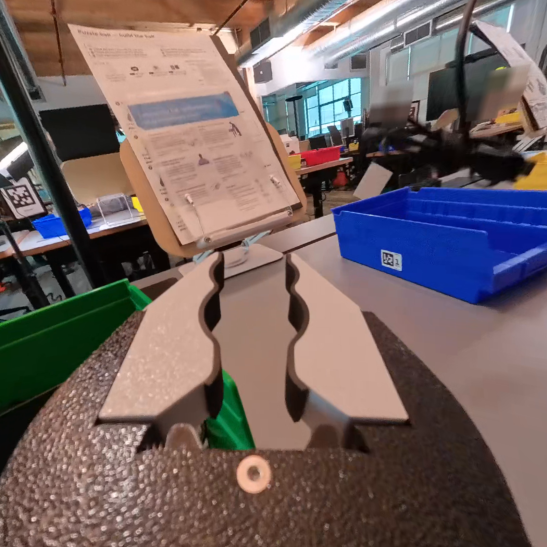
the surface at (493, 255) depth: 49.7 centimetres
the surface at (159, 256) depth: 210.8 centimetres
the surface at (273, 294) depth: 48.9 centimetres
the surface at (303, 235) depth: 77.5 centimetres
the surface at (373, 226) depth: 48.0 centimetres
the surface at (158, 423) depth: 6.0 centimetres
